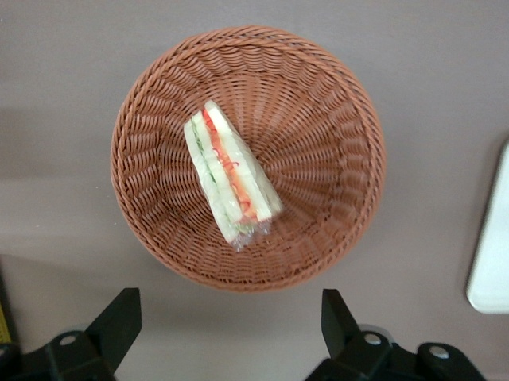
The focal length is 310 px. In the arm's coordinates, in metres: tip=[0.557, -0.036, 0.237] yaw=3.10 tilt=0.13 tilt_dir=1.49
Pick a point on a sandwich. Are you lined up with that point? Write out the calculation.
Sandwich: pixel (229, 182)
Spot straight below the gripper: (242, 218)
Gap right in the picture: about -0.012 m
Gap up in the picture: about 0.026 m
Picture right, in the arm's axes = (cos(yaw), sin(yaw)) = (cos(3.10), sin(3.10)) = (-0.999, 0.042)
Picture up, in the arm's axes = (-sin(yaw), cos(yaw)) = (-0.042, -0.999)
Move = gap right * picture right + gap up * picture up = -0.012 * (-0.999, 0.042) + 0.026 * (-0.042, -0.999) = (0.011, -0.026) m
Target = tip + move = (0.557, -0.036) + (0.011, -0.026) = (0.568, -0.062) m
Distance to move = sqrt(0.011^2 + (-0.026)^2) = 0.028 m
Lined up (within 0.02 m)? 0.028 >= 0.02, so no
